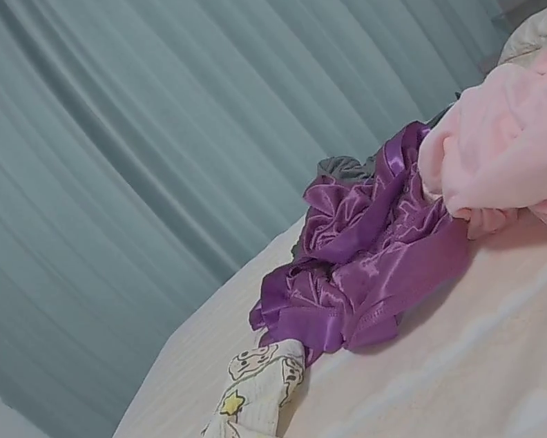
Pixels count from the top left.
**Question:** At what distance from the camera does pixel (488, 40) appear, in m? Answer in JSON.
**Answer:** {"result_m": 1.38}

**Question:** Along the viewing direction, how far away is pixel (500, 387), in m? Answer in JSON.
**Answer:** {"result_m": 0.13}

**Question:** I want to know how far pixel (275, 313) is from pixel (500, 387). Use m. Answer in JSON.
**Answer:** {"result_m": 0.30}

